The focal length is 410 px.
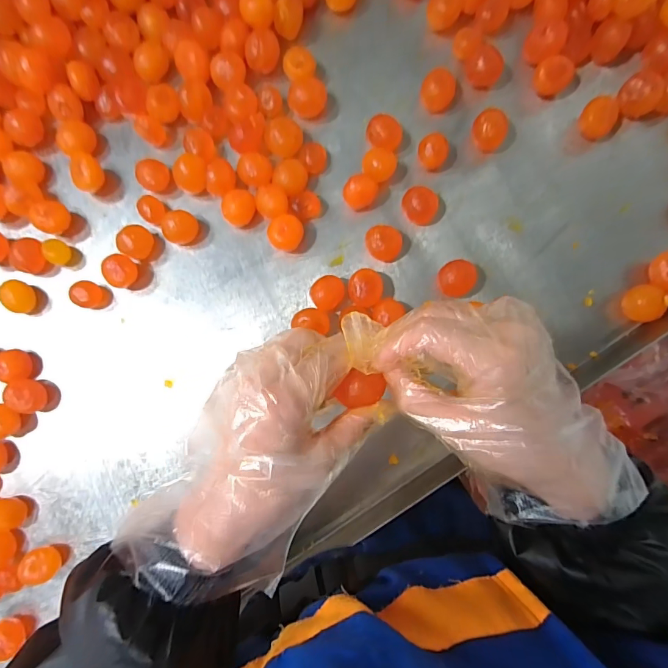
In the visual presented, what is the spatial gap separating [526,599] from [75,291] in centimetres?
42.3

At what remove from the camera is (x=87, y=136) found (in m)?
0.392

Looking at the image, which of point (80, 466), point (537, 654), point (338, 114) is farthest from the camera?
point (338, 114)

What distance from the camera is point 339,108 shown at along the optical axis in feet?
1.333

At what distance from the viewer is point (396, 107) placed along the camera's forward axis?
1.327ft

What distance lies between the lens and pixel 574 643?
0.199 metres

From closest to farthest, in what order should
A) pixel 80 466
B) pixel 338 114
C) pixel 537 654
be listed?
pixel 537 654, pixel 80 466, pixel 338 114

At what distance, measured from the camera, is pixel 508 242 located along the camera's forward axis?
38.9cm

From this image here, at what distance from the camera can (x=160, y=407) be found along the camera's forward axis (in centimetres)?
37.3

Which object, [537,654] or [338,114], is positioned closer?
[537,654]

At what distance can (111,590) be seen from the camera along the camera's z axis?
19.5cm

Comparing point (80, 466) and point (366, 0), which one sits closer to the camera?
point (80, 466)

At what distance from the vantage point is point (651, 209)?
40.0 centimetres

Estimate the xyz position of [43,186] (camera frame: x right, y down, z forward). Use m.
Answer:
(-0.278, -0.138, 0.391)

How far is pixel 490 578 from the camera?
25.0 cm

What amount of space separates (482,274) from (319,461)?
0.257 m

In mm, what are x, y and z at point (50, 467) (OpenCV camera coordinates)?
(-268, 126, 363)

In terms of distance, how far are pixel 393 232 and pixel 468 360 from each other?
0.691 ft

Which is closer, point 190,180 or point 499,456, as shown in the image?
point 499,456

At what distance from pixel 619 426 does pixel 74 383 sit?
0.808 metres

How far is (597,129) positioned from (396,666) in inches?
17.46

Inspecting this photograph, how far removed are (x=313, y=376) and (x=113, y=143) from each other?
34.8cm

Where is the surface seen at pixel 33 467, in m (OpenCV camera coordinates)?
(-0.285, 0.127, 0.365)
